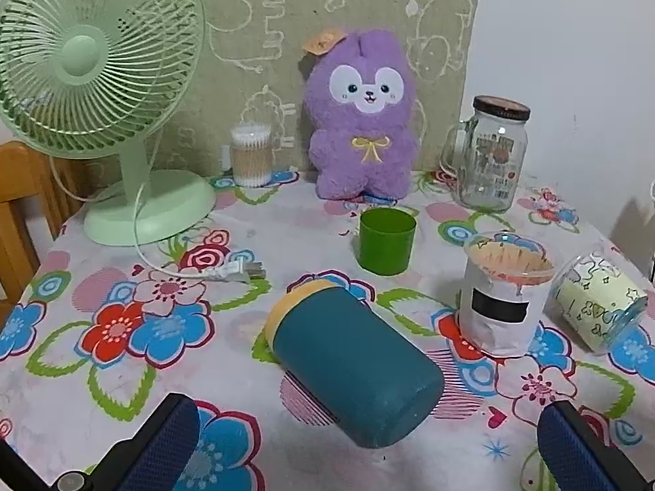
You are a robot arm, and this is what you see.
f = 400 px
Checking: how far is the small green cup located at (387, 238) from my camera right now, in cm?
35 cm
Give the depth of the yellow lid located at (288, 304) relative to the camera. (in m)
0.25 m
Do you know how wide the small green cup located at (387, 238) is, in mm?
50 mm
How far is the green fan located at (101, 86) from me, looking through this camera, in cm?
25 cm
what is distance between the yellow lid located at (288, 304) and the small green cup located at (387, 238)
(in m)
0.13 m
